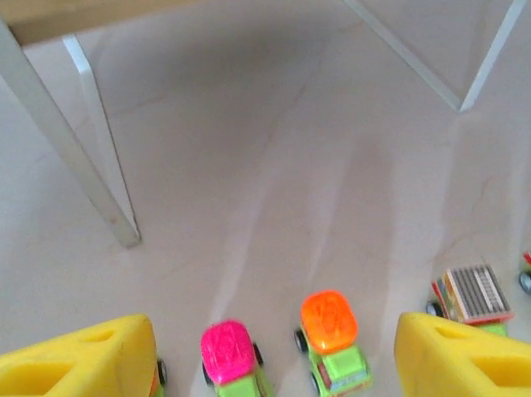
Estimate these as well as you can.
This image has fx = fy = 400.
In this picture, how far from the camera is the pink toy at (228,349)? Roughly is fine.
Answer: About 20 cm.
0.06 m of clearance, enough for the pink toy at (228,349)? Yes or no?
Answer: Yes
